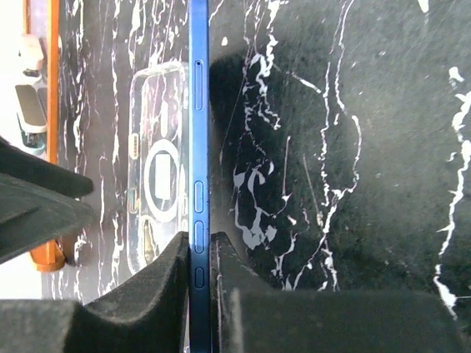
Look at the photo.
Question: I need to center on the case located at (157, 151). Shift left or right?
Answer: left

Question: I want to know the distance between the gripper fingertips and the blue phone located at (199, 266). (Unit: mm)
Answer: 23

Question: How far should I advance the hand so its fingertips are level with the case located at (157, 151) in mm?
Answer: 107

